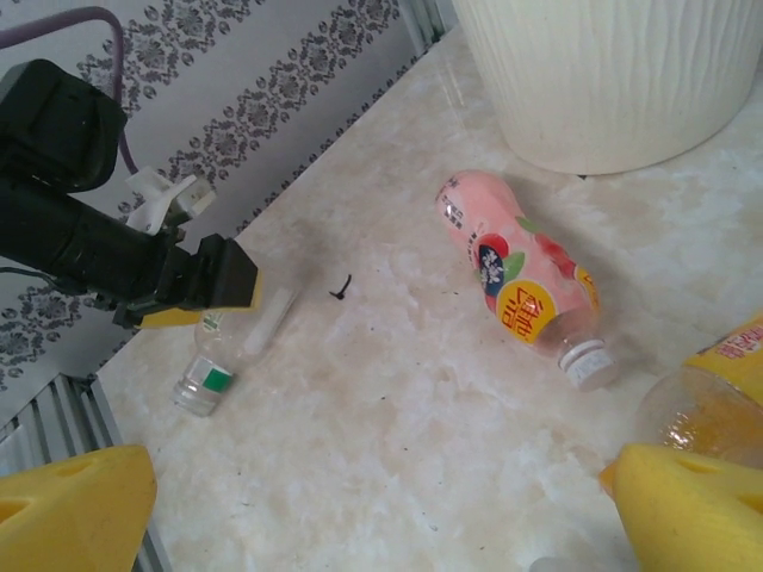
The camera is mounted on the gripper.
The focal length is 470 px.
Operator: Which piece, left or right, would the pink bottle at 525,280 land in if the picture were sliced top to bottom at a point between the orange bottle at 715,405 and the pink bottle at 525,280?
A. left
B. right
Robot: A.
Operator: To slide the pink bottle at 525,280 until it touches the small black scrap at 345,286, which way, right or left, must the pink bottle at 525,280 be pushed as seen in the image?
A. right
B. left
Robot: B.
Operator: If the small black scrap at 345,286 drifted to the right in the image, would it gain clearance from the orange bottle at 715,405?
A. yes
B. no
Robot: B.
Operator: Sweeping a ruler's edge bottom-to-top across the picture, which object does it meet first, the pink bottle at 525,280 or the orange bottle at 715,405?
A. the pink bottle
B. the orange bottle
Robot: B.
